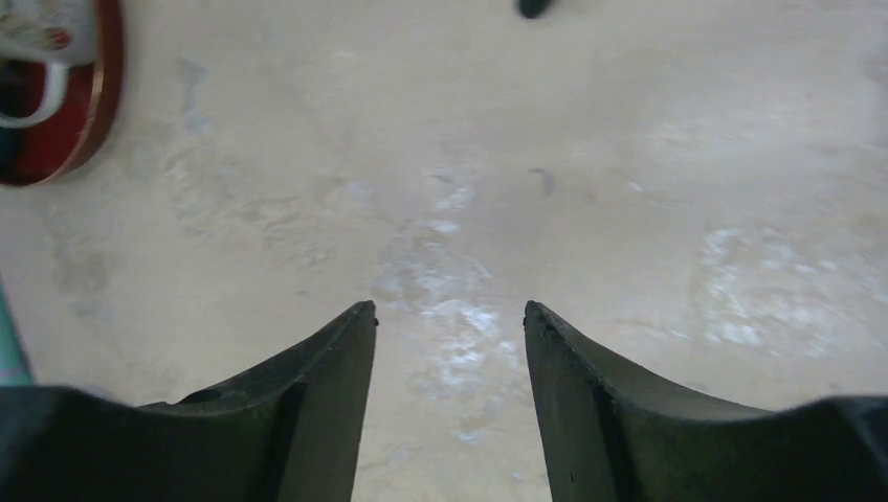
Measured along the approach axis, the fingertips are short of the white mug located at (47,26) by 27.1 cm.
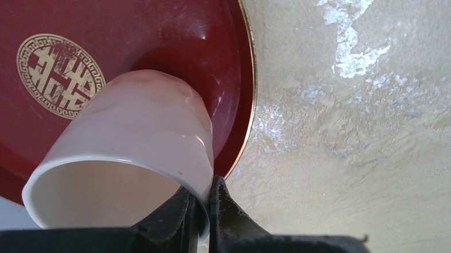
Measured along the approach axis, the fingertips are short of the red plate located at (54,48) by 8.9 cm.
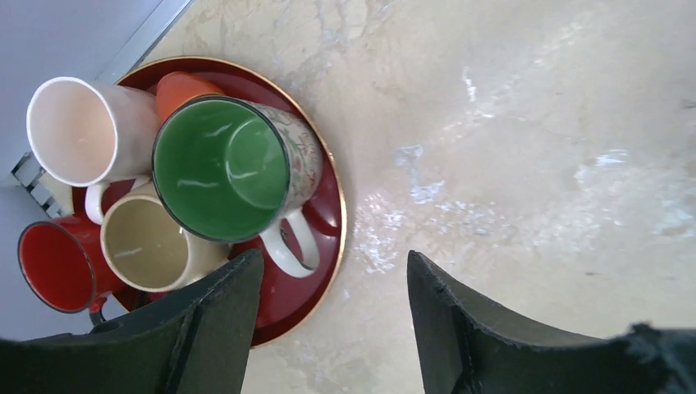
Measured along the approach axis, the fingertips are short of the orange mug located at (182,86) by 20.2 cm.
